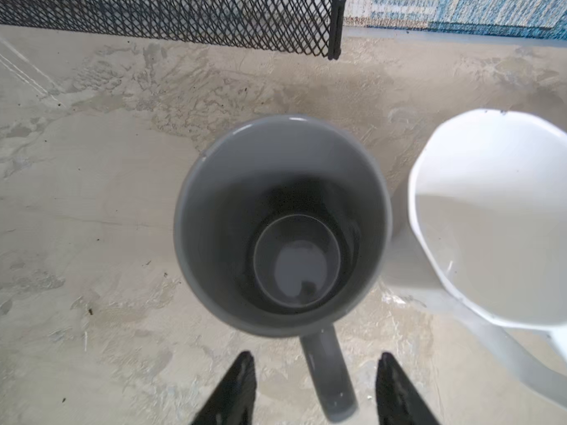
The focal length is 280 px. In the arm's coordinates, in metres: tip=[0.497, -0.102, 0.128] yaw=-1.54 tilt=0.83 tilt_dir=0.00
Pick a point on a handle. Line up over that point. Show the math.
Handle: at (327, 366)
Spot straight below the gripper: (320, 367)
Offset right in the image ≈ 0.003 m
Offset up in the image ≈ 0.000 m
Image right, in the arm's axes = (cos(yaw), sin(yaw)) = (cos(-1.54), sin(-1.54)) = (0.031, -1.000)
Image up, in the arm's axes = (-sin(yaw), cos(yaw)) = (1.000, 0.031)
Move = offset right * image right + offset up * image up = 0.003 * (0.031, -1.000) + 0.000 * (1.000, 0.031) = (0.000, -0.003) m
New position = tip + move = (0.497, -0.102) + (0.000, -0.003) = (0.497, -0.105) m
Length of the move = sqrt(0.000^2 + (-0.003)^2) = 0.003 m
Already lined up (within 0.02 m)? 0.003 < 0.02, so yes
